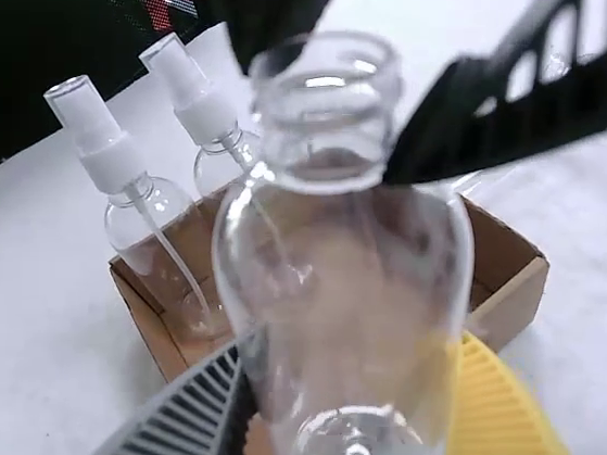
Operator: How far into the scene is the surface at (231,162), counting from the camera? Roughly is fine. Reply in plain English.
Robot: The surface at (231,162) is at a depth of 0.23 metres.
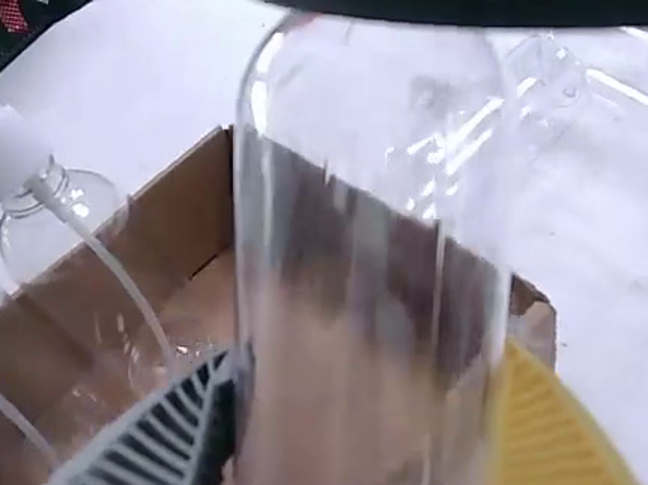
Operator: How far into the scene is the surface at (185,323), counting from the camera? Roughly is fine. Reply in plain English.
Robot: The surface at (185,323) is at a depth of 0.28 metres.
